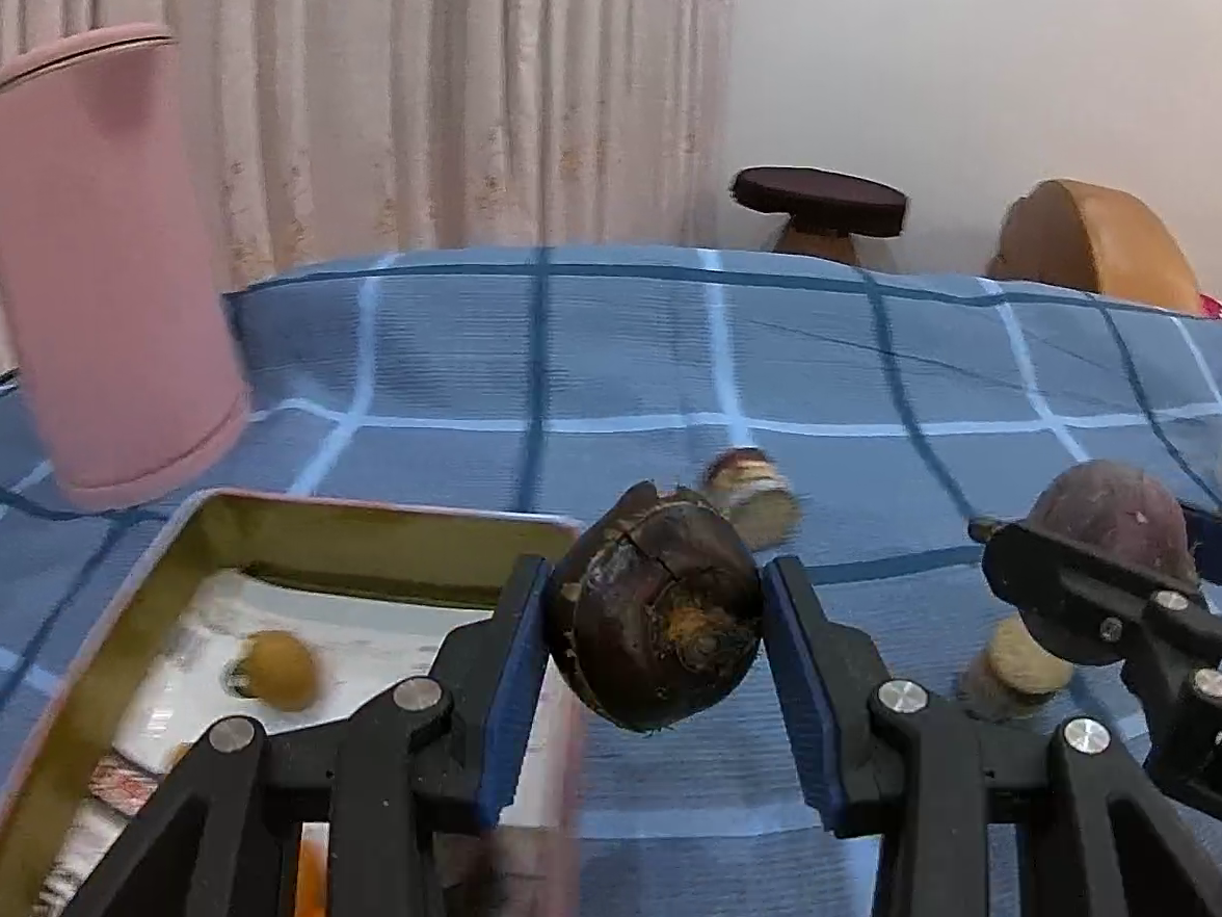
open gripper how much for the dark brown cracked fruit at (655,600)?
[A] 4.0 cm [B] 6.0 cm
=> [A] 4.0 cm
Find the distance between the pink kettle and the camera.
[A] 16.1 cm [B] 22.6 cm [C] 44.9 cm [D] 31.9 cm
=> [B] 22.6 cm
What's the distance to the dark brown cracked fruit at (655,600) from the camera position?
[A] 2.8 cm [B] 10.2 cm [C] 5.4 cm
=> [B] 10.2 cm
